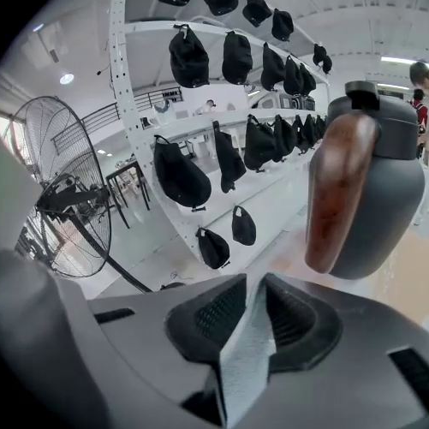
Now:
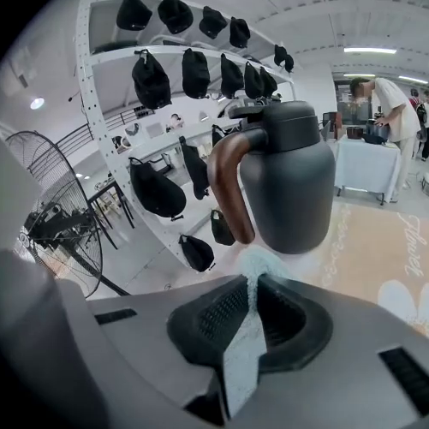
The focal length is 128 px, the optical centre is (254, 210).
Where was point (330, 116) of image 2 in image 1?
hidden
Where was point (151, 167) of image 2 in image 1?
[179, 149]
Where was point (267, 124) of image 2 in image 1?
[378, 119]
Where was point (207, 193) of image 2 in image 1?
[233, 187]
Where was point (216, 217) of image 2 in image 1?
[238, 214]
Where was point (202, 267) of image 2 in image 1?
[216, 264]
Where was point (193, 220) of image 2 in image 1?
[215, 213]
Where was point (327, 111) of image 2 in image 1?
hidden
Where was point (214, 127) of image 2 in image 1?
[250, 117]
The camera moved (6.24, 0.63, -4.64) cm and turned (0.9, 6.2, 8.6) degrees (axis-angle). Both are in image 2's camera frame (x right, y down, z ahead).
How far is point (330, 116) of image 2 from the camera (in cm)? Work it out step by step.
Same point in image 1: hidden, so can't triangulate
Estimated depth: about 349.8 cm
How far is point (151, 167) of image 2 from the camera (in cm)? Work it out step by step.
Same point in image 1: (179, 149)
Lens distortion: too large to triangulate
Estimated depth: about 33.5 cm
